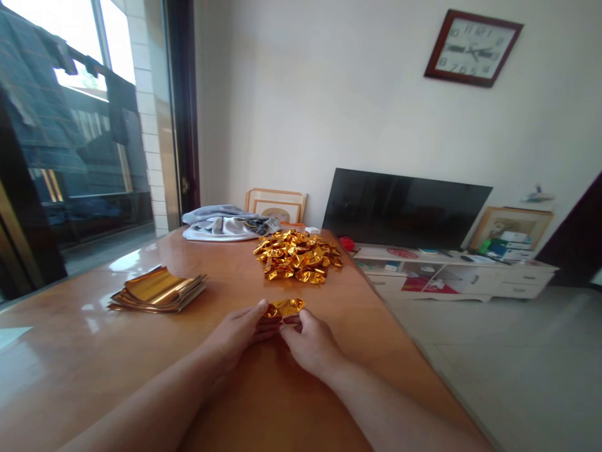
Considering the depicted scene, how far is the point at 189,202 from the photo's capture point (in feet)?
4.838

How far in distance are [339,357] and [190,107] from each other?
165.5 centimetres

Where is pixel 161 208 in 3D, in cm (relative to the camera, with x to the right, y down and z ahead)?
(-100.2, -16.8, 147.5)

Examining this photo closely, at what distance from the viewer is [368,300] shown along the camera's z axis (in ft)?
1.627

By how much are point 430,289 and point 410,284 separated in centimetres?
21.3

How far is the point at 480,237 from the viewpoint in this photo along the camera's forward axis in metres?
1.967

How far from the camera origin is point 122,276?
23.90 inches

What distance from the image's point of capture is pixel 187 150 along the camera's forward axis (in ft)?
4.242

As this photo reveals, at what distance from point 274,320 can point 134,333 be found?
0.248 meters

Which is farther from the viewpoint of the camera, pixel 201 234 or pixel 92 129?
pixel 92 129

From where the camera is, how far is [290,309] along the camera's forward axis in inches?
14.56

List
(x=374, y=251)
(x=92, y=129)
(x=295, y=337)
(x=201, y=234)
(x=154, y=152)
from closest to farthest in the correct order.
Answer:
1. (x=295, y=337)
2. (x=201, y=234)
3. (x=154, y=152)
4. (x=374, y=251)
5. (x=92, y=129)

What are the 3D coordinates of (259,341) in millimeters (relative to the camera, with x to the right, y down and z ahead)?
(-73, 274, 348)

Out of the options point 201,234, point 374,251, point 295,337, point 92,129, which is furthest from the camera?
point 92,129

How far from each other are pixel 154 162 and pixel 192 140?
0.322 meters

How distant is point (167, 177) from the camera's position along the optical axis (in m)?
1.349

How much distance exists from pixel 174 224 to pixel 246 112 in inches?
44.06

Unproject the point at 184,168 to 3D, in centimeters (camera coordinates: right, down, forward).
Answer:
(-74.4, -48.5, 132.3)

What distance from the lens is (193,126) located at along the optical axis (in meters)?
1.277

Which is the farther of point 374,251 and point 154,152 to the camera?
point 374,251

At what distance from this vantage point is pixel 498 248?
6.165ft

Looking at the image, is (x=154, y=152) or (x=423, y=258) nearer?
(x=154, y=152)

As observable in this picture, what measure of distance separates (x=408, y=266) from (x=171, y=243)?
2119mm
